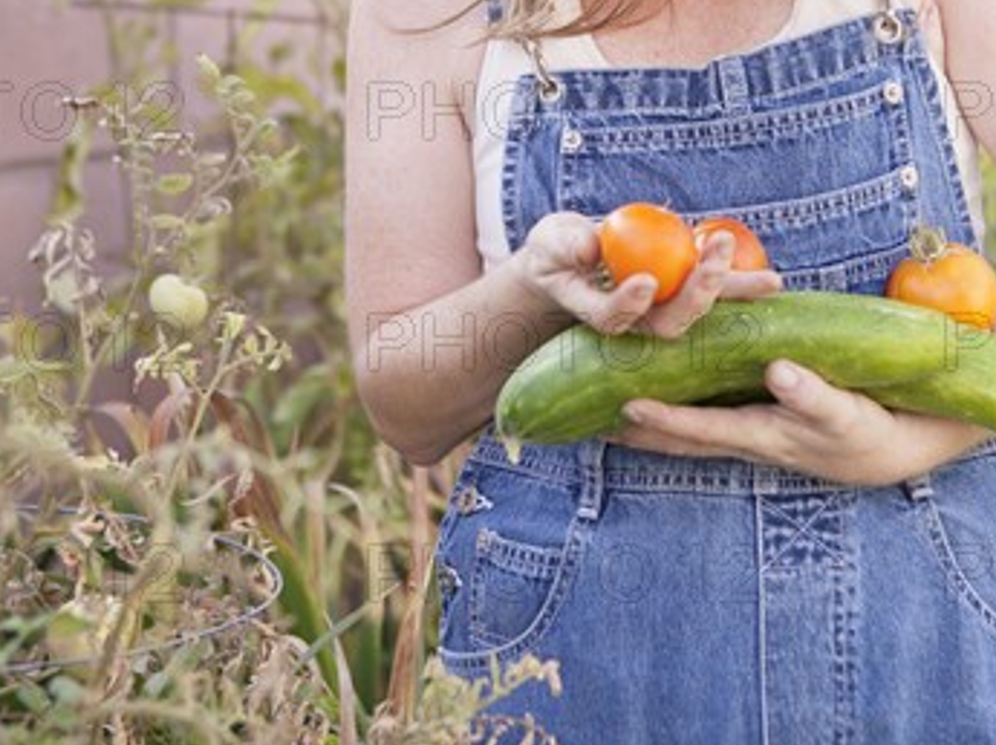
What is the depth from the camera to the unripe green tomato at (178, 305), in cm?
203.1
